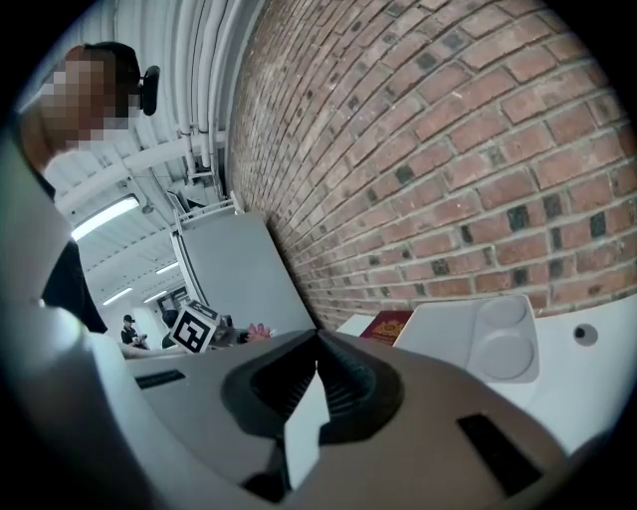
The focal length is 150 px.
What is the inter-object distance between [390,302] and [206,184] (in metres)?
2.395

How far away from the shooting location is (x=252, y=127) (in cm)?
72.4

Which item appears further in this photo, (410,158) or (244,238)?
(244,238)

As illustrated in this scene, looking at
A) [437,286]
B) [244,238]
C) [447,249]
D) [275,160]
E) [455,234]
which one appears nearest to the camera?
[455,234]

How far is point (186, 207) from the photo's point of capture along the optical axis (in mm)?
1755

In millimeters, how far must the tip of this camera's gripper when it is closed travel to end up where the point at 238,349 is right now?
53

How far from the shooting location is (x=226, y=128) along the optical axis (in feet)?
3.730

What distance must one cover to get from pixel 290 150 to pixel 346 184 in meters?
0.337

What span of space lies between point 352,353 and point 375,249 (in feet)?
1.323

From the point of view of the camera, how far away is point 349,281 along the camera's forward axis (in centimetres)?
59.7

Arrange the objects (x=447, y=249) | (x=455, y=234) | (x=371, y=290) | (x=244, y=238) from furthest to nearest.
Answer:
(x=244, y=238), (x=371, y=290), (x=447, y=249), (x=455, y=234)

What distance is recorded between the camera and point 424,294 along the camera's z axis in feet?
1.185

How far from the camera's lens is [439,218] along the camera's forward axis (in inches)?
10.75

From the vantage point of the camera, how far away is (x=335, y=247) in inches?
23.01

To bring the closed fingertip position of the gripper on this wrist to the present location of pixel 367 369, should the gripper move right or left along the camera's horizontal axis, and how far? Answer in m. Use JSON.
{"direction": "right", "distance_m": 0.029}

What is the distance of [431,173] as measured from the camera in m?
0.249

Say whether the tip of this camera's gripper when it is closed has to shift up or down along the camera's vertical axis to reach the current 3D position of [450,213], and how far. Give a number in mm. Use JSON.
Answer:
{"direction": "up", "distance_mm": 139}

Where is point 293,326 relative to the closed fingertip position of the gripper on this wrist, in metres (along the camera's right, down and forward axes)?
(-0.160, 0.388, 0.761)

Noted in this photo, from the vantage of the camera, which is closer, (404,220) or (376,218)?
(404,220)

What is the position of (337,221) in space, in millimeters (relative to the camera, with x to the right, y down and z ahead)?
(63, -117, 520)

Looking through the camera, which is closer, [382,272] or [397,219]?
[397,219]

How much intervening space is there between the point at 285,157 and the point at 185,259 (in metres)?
0.729

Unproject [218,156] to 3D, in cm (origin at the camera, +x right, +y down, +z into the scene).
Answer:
(-132.0, -127.2, 152.8)

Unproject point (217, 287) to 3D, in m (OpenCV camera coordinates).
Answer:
(-0.549, 0.175, 0.703)

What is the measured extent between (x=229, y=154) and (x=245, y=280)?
1446mm

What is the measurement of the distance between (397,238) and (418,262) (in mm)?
83

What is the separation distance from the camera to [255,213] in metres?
0.899
